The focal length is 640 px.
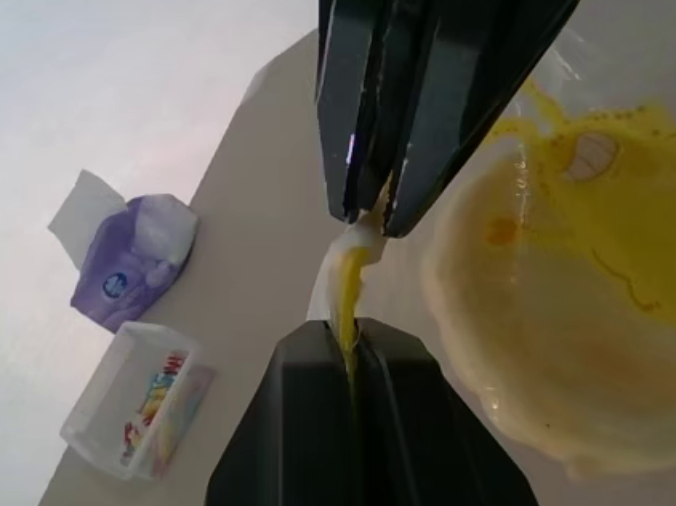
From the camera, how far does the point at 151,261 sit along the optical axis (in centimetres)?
61.3

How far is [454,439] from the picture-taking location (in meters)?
0.067

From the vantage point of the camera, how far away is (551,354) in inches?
5.53

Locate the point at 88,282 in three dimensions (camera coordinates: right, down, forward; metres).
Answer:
(-0.253, 0.030, 0.626)

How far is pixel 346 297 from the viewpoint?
3.49 inches

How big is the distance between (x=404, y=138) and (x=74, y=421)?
477mm

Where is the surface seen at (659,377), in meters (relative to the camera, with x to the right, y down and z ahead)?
(0.071, 0.028, 0.145)

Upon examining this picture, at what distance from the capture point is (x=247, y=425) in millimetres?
71

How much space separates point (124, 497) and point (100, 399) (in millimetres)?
87

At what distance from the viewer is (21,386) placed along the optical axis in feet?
2.497

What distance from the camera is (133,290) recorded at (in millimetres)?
619

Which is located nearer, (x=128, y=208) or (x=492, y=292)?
(x=492, y=292)

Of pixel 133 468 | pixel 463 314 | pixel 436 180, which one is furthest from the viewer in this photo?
pixel 133 468

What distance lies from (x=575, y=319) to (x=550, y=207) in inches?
1.00

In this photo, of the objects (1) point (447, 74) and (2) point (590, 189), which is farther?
(2) point (590, 189)

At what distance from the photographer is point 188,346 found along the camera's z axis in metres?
0.444

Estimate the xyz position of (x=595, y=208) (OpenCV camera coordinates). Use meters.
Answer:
(0.057, -0.010, 0.147)

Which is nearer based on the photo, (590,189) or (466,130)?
(466,130)

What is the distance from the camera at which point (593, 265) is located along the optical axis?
0.479 feet

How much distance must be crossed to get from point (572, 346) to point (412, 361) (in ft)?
0.260

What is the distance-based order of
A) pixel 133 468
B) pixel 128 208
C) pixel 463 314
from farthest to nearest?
pixel 128 208, pixel 133 468, pixel 463 314

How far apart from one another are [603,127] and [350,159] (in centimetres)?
8.3
